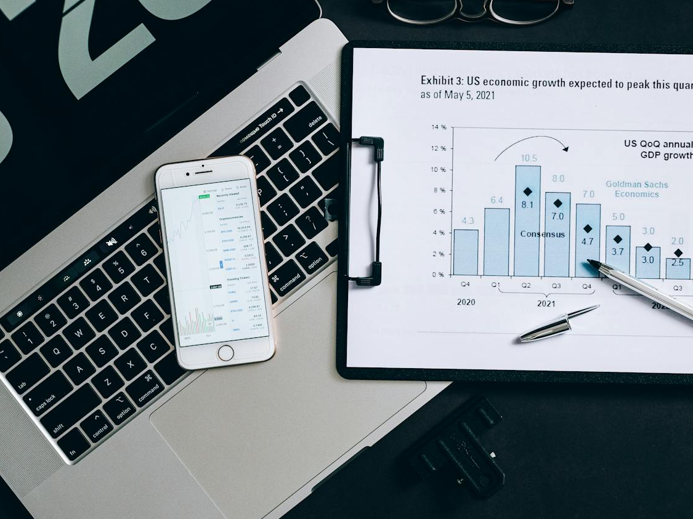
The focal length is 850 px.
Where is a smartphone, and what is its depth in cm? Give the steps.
Location: (216, 261)
Edges: (202, 160), (228, 363)
Size in pixels = sqrt((228 - 202)^2 + (363 - 160)^2) = 205 px
Actual size ≈ 13.6 cm
Depth = focal length * actual size / size in pixels = 850 * 13.6 / 205 = 56.4 cm
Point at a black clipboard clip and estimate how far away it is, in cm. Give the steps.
Location: (379, 212)
Edges: (373, 285), (374, 135)
Size in pixels = sqrt((374 - 373)^2 + (285 - 135)^2) = 150 px
Actual size ≈ 10.0 cm
Depth = focal length * actual size / size in pixels = 850 * 10.0 / 150 = 56.7 cm
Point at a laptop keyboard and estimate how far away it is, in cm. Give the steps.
Location: (126, 287)
Edges: (23, 401), (336, 138)
Size in pixels = sqrt((336 - 23)^2 + (401 - 138)^2) = 409 px
Actual size ≈ 27.1 cm
Depth = focal length * actual size / size in pixels = 850 * 27.1 / 409 = 56.3 cm
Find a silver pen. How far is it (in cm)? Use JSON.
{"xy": [685, 309], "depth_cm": 56.5}
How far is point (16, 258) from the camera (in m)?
0.561
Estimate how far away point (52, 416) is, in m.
0.559
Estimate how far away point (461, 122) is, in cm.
57.4
